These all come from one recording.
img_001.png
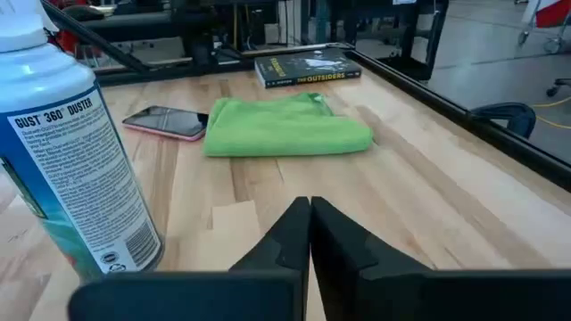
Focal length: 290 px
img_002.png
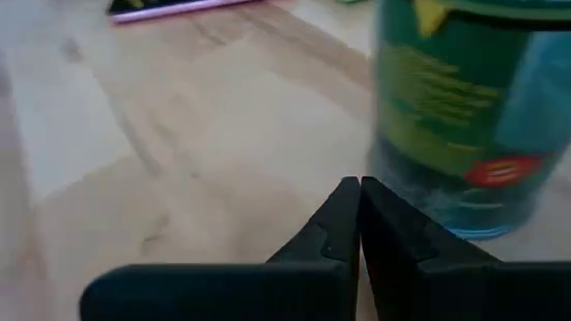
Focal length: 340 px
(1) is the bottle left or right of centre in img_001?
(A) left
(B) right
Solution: (A)
